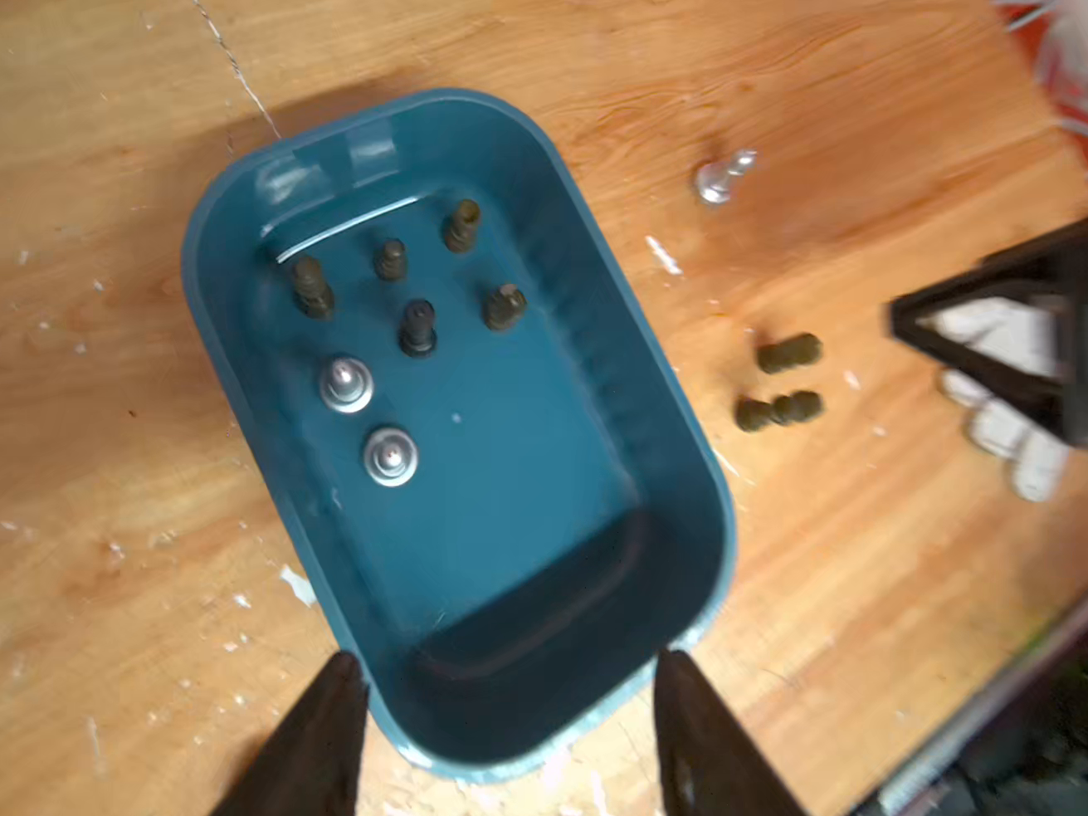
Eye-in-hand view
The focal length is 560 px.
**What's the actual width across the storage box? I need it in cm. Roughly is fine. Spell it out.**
Seventeen centimetres

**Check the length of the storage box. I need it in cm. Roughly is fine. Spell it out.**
Twenty-five centimetres

